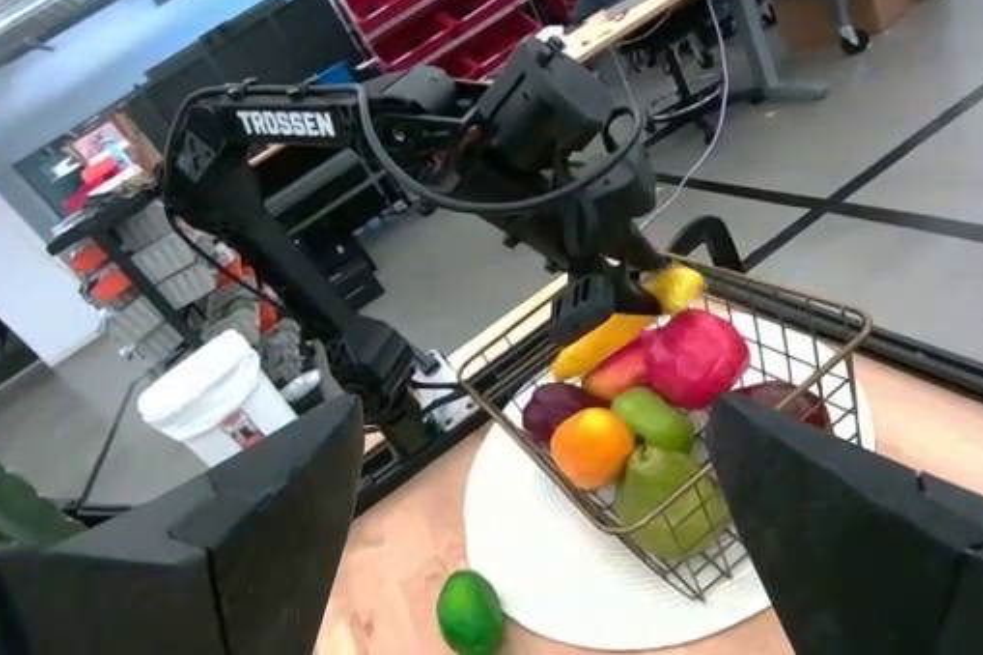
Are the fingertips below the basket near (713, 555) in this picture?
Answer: No.
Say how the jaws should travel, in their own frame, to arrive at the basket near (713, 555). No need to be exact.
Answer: It's 0.16 meters to the right, 0.26 meters down and 0.26 meters forward in the gripper's frame.
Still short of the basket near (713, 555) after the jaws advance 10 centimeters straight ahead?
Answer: Yes
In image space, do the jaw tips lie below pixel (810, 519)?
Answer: No.
